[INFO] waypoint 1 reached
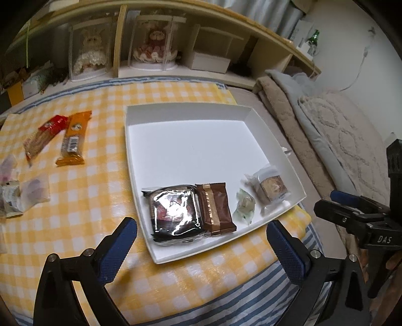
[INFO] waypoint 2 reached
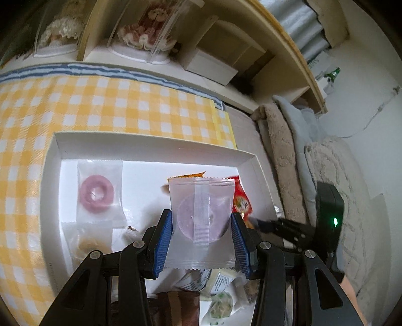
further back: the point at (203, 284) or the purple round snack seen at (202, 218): The point at (203, 284)
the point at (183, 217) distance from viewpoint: 11.6 centimeters
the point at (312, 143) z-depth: 37.2 centimeters
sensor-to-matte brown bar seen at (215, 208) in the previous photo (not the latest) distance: 24.2 centimeters
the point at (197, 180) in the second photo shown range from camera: 11.5 centimeters
